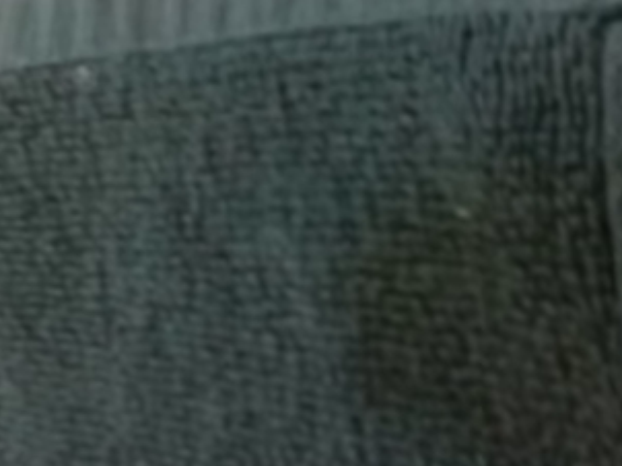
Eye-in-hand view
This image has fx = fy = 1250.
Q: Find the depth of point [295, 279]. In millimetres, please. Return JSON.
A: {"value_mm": 143}
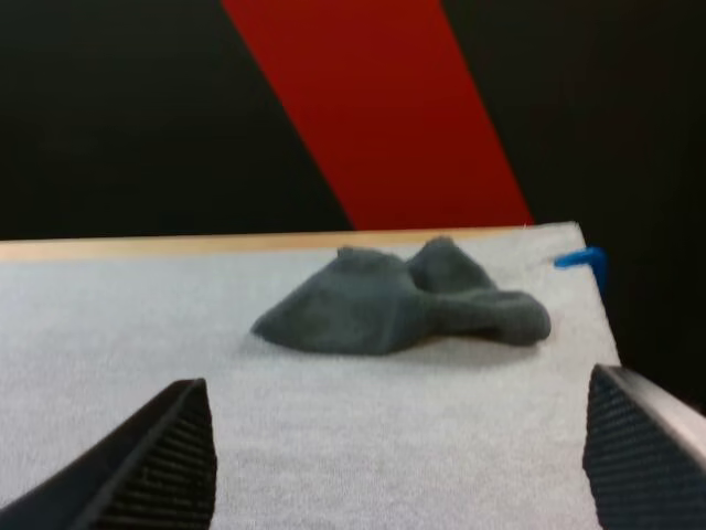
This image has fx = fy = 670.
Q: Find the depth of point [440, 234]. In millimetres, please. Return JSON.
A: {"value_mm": 803}
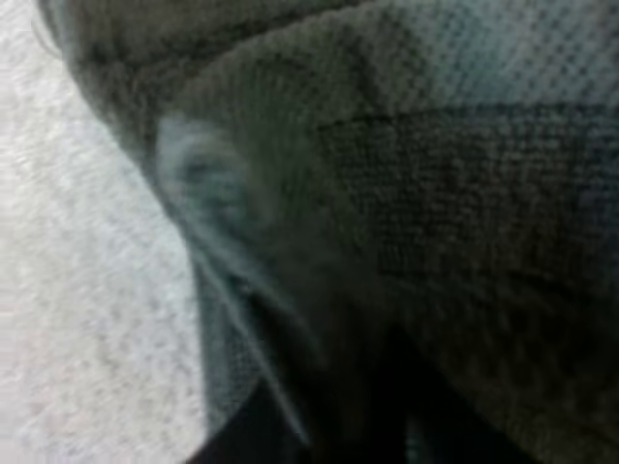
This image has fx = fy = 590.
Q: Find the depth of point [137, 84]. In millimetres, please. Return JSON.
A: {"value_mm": 167}
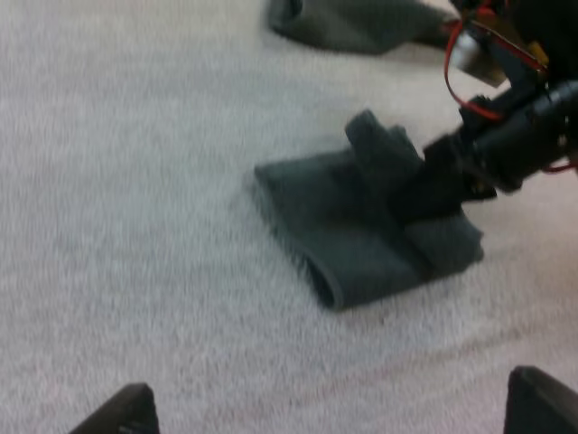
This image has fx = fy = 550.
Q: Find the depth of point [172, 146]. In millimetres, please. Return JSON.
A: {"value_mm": 403}
